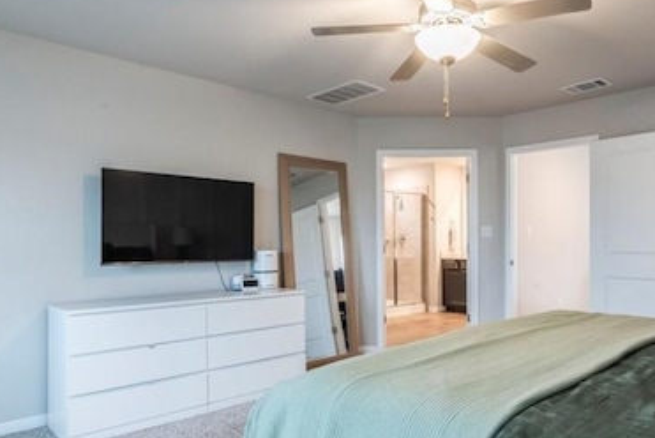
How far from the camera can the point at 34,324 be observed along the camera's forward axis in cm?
337

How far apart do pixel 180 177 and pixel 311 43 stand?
4.41 ft

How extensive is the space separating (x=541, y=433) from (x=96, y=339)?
107 inches

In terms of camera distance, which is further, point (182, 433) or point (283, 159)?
point (283, 159)

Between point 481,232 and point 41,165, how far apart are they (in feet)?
12.1

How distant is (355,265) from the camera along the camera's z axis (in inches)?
196

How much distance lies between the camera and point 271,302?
3796mm

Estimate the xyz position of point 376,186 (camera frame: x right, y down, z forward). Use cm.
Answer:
(51, -32, 506)

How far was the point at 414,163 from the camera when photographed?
7968 mm

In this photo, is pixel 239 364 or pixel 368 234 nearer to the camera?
pixel 239 364

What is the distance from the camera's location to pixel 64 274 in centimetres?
350

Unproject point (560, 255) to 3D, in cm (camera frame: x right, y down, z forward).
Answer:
(284, 44, 591)

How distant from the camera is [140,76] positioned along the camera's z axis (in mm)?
3847

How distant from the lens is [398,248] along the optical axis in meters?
8.02

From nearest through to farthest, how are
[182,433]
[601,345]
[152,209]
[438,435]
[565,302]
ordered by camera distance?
1. [438,435]
2. [601,345]
3. [182,433]
4. [152,209]
5. [565,302]

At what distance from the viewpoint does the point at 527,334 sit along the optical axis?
2.01m

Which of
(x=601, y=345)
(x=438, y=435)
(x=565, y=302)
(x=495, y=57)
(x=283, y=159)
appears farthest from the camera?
(x=565, y=302)

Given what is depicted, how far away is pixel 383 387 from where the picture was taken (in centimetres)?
137

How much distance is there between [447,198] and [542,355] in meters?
6.62

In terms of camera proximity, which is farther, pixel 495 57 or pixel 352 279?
pixel 352 279

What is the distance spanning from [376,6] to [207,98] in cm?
188

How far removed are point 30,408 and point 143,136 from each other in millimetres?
1893

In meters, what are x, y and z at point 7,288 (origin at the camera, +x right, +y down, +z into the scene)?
(-1.88, 0.42, 3.29)
